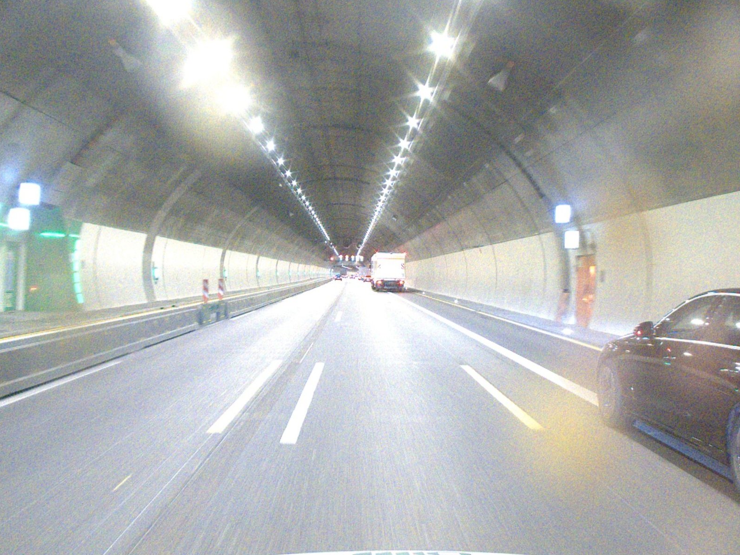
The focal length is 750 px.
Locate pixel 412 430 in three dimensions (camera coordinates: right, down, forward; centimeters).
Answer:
(42, 146, 754)

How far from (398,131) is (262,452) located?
1087 inches

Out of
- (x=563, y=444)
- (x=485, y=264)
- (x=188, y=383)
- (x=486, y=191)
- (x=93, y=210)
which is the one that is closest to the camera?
(x=563, y=444)

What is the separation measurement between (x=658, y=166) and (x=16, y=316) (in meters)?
17.9

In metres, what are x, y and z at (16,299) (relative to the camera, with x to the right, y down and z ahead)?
(-11.22, 0.67, 24.01)

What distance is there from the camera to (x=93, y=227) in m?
27.2

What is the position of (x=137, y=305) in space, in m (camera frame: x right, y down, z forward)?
(-9.90, 1.12, 32.13)

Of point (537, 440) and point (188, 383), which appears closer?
point (537, 440)

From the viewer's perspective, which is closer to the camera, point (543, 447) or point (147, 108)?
point (543, 447)

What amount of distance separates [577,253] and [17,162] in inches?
657

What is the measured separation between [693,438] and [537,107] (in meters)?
15.2

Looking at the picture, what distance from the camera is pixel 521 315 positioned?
2943 cm

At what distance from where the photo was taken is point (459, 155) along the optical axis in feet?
102

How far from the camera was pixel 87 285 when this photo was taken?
2703cm

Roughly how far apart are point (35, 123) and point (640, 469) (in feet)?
57.6

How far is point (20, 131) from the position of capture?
18803 millimetres

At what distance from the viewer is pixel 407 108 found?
2848cm

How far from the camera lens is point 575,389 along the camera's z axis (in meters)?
10.5

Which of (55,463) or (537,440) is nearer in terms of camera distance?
(55,463)

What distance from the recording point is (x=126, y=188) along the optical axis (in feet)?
92.7

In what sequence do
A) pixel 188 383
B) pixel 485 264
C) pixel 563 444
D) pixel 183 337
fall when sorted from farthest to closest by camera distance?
1. pixel 485 264
2. pixel 183 337
3. pixel 188 383
4. pixel 563 444

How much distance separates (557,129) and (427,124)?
371 inches

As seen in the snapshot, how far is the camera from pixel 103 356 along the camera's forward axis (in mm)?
12631
